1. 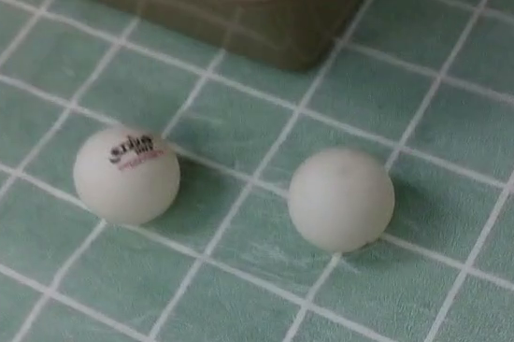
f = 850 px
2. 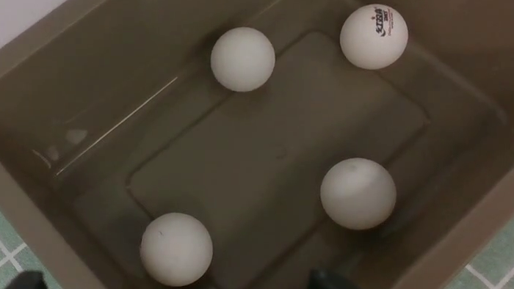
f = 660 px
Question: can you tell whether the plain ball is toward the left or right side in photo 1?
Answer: right

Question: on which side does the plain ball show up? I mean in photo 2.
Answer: right

